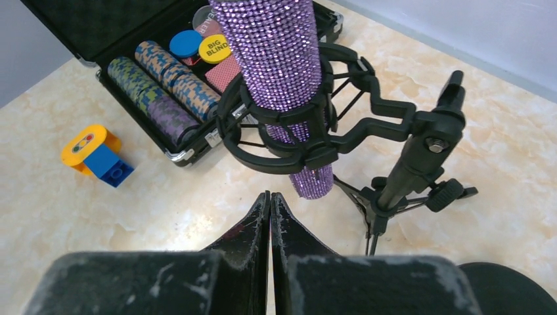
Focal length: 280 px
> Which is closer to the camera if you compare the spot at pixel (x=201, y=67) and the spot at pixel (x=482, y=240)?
The spot at pixel (x=482, y=240)
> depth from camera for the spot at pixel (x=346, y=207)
About 0.312 metres
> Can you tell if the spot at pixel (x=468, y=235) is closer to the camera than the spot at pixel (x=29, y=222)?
Yes
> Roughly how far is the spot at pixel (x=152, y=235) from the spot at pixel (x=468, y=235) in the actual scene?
About 0.339 metres
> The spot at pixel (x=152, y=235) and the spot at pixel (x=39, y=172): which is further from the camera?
The spot at pixel (x=39, y=172)
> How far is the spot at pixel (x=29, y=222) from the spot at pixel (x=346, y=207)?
About 0.386 metres
